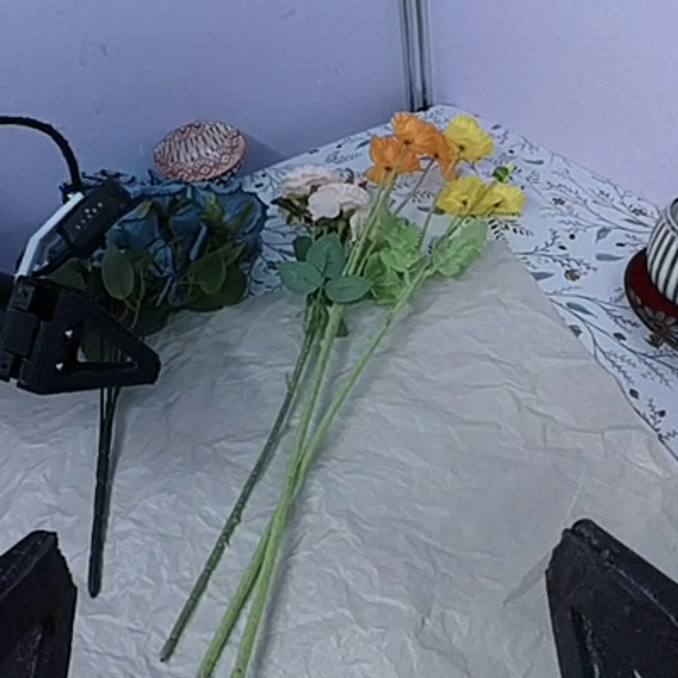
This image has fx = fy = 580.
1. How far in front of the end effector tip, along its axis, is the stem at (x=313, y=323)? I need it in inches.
14.1 inches
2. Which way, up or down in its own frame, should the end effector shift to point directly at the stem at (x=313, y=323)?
down
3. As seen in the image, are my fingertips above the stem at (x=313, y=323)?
no
